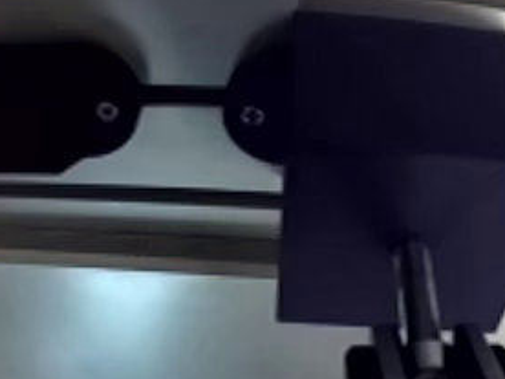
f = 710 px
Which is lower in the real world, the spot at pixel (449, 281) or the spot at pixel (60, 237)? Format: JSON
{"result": "spot at pixel (60, 237)"}

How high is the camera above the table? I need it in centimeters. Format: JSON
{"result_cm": 21.1}

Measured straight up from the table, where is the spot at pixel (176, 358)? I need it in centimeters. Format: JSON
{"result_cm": 0.0}

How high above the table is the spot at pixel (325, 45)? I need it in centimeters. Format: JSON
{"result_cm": 2.2}

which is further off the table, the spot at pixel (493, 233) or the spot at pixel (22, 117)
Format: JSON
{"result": "spot at pixel (493, 233)"}

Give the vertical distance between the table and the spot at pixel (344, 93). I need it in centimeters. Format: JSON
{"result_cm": 4.6}

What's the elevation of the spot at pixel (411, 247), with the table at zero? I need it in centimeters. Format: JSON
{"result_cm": 7.1}

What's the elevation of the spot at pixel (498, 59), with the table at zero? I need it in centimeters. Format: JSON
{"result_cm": 2.0}

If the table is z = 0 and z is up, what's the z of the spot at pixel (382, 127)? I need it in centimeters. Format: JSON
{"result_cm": 6.0}

